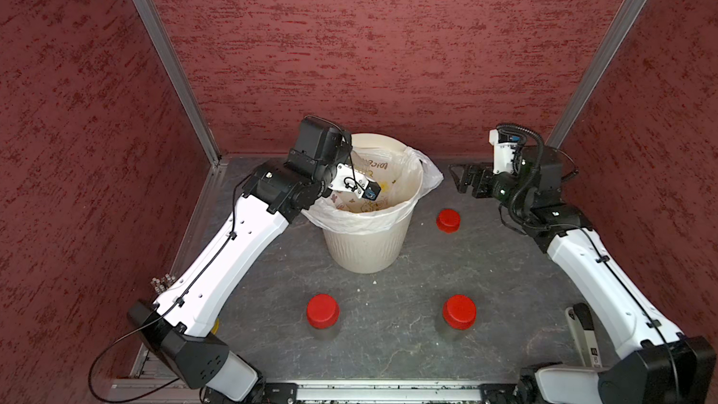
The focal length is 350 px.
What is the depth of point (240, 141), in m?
1.207
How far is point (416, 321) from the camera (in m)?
0.875
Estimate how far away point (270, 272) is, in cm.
95.2
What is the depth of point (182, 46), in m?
0.954
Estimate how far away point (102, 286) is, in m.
0.744
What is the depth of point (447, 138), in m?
1.196
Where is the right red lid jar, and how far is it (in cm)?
(460, 311), 77.0 cm
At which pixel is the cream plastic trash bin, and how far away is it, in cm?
(374, 252), 84.9 cm
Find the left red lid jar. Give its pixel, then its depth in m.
(323, 311), 0.760 m
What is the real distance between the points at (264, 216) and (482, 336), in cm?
66.7
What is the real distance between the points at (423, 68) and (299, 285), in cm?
70.1
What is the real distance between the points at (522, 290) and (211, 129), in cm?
109.4
